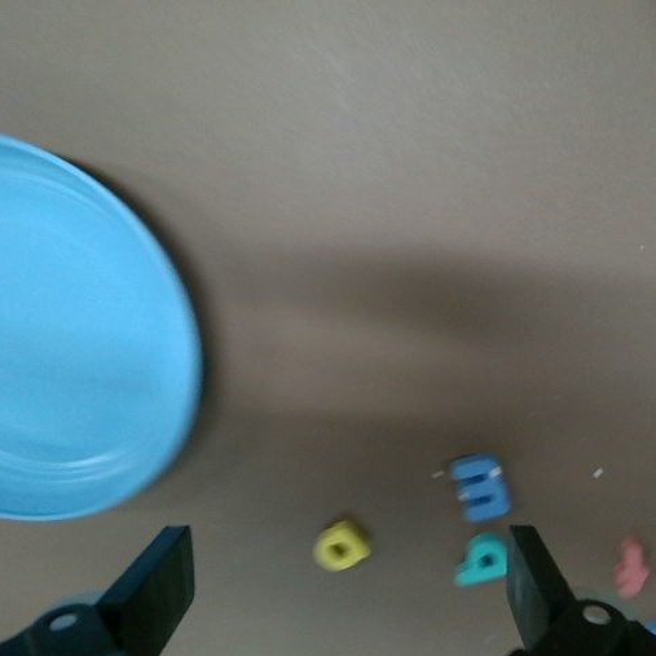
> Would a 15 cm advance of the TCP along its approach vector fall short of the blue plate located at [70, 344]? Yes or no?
No
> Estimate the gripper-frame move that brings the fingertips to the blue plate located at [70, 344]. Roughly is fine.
The gripper should go 6 in to the left, 2 in up and 5 in forward.
